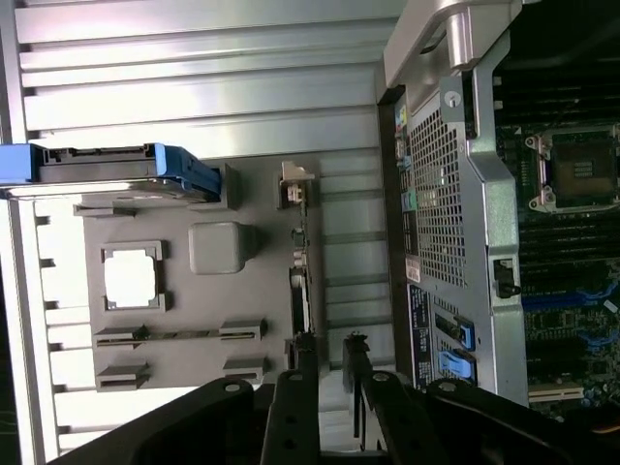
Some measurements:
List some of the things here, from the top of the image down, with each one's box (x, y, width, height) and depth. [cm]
- silver computer case: [377, 0, 150, 404], 27.9 cm
- green computer motherboard: [495, 73, 125, 347], 33.8 cm
- blue black hard drive: [0, 143, 222, 63], 20.0 cm

